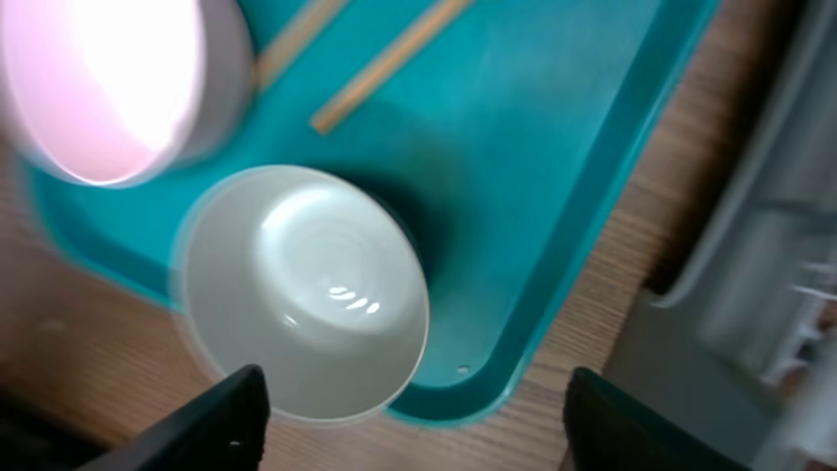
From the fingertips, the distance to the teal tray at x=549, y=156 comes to one hundred thirty-one millimetres.
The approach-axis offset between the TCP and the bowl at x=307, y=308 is one hundred fifteen millimetres.
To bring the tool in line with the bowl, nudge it left.
